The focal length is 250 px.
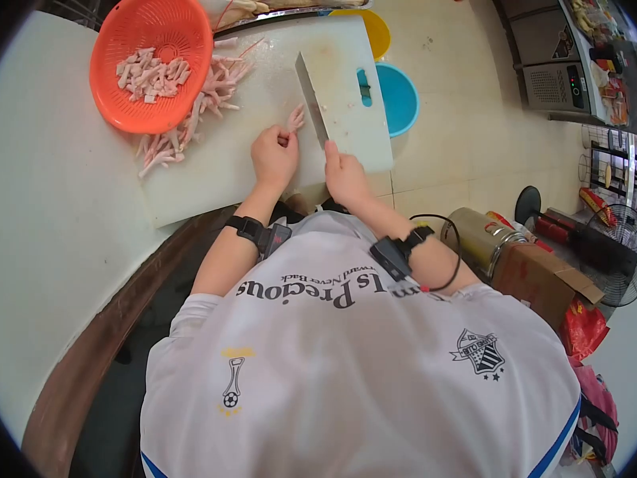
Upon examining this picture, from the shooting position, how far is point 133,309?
1.201 feet

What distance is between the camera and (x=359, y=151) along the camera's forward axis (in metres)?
0.51

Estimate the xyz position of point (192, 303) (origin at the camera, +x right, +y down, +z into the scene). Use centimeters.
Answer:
(-18.3, 9.3, 31.0)

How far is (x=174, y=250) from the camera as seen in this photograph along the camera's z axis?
606mm

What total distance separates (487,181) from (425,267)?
1698mm

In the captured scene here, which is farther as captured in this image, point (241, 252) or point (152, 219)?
point (152, 219)

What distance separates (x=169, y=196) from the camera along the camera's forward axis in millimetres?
496

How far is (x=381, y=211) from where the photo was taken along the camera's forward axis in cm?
39.1

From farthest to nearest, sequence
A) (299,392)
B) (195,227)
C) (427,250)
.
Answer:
(195,227) > (427,250) > (299,392)

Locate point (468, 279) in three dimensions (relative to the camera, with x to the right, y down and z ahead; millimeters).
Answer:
(245, 66, 341)

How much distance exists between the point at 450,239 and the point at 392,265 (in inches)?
58.09

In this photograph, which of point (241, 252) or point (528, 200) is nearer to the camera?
point (241, 252)

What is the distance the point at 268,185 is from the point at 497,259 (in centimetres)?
126.6

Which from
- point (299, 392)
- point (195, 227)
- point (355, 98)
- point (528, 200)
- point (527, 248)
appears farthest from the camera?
point (528, 200)

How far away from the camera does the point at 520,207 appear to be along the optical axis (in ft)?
5.49

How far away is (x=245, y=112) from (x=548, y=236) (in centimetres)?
251.8

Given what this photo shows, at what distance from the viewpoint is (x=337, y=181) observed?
1.323 feet

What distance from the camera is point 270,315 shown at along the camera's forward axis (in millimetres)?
238

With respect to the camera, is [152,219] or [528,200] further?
[528,200]

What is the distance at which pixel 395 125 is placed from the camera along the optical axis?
0.94m

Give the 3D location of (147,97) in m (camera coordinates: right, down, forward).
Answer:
(-0.371, -0.304, 0.362)

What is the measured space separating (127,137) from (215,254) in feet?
1.29

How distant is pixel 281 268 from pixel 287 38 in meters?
0.49
